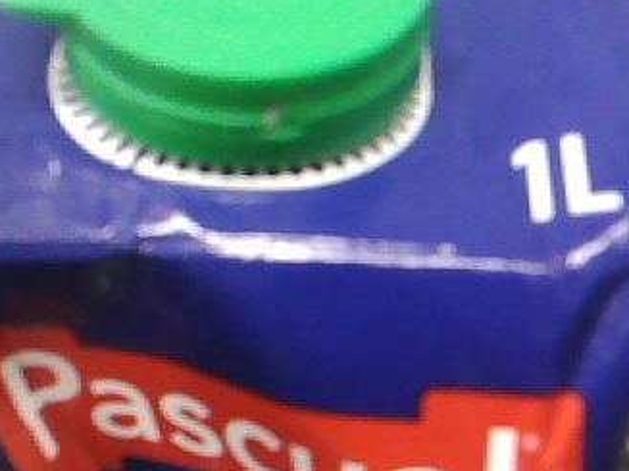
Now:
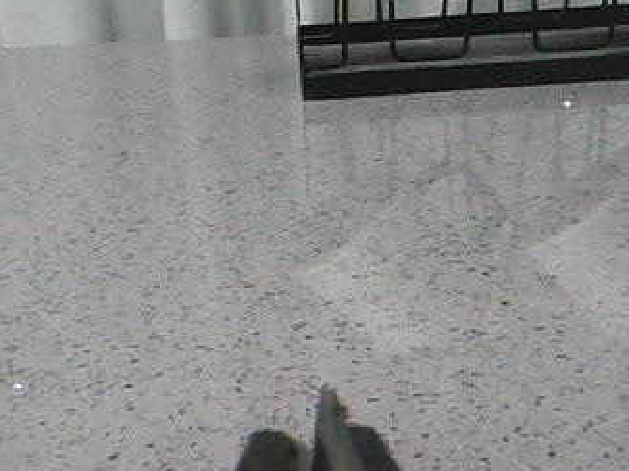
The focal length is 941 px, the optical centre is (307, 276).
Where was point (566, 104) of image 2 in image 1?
hidden
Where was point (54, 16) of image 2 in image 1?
out of view
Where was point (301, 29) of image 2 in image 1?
hidden
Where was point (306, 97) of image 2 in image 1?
hidden
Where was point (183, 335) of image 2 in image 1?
out of view
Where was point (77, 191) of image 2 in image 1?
out of view
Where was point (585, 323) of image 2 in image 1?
out of view
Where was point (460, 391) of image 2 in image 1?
out of view
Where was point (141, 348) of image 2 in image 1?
out of view
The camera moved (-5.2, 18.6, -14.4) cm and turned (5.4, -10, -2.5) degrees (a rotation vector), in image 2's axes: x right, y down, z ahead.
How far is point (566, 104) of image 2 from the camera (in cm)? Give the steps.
In image 1: hidden, so can't triangulate
Estimated depth ≈ 49.7 cm
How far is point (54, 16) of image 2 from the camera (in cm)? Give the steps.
In image 1: out of view, so can't triangulate
Estimated depth ≈ 68.7 cm
